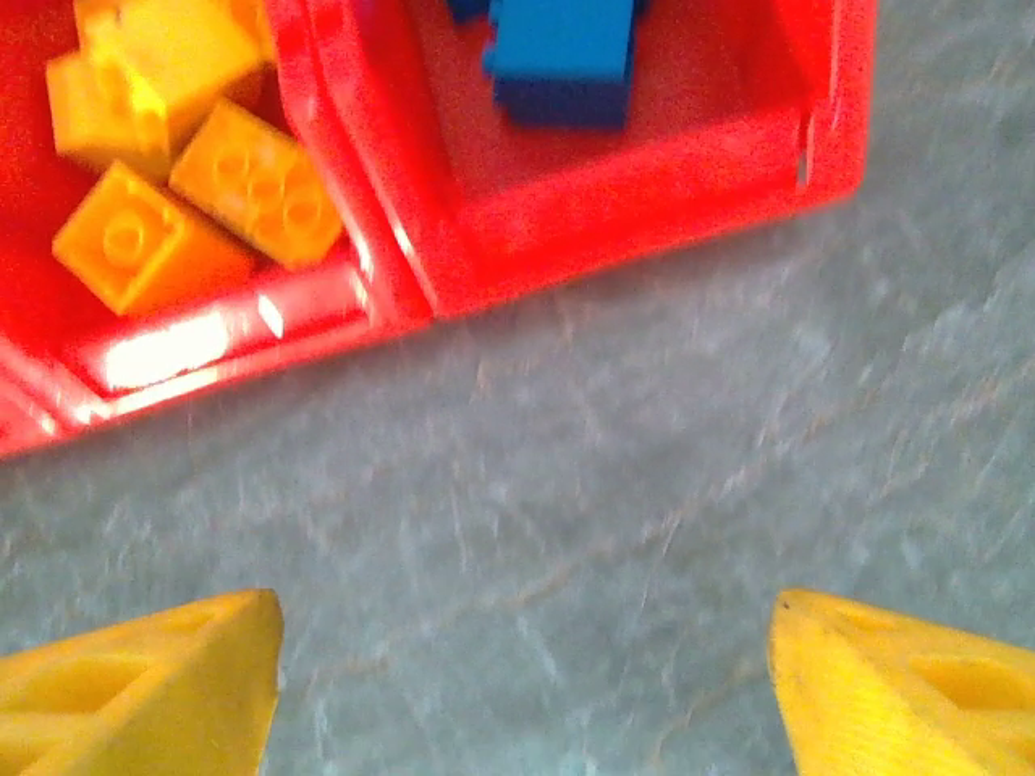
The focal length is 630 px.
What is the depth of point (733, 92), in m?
0.199
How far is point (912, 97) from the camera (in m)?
0.193
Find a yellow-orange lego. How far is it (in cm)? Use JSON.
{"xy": [146, 254], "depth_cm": 18.3}
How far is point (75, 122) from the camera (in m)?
0.203
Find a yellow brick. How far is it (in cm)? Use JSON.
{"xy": [167, 57], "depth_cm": 19.0}
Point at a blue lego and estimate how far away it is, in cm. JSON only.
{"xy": [558, 63], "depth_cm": 17.8}
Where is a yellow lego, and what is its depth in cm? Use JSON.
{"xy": [243, 170], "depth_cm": 20.2}
